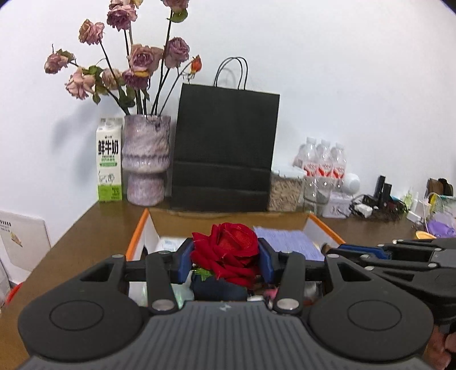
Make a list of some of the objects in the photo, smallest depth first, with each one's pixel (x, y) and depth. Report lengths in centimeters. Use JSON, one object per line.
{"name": "dried pink rose", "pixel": [78, 85], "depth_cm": 32.6}
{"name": "purple cloth", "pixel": [285, 241], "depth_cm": 32.7}
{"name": "dried pink rose", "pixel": [141, 58], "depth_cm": 34.3}
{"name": "dried pink rose", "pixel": [131, 80], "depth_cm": 36.7}
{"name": "dried pink rose", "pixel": [177, 52], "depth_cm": 37.4}
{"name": "cardboard box", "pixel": [157, 230], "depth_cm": 37.9}
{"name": "dried pink rose", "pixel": [109, 81], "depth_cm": 44.0}
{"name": "milk carton", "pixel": [109, 131], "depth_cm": 48.9}
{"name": "marbled vase", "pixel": [146, 150], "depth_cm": 48.9}
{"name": "black paper bag", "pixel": [225, 138], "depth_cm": 52.1}
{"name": "plastic water bottle", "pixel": [307, 153], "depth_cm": 63.8}
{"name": "plastic water bottle", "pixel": [325, 166], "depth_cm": 64.9}
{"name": "plastic water bottle", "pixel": [339, 161], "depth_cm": 65.9}

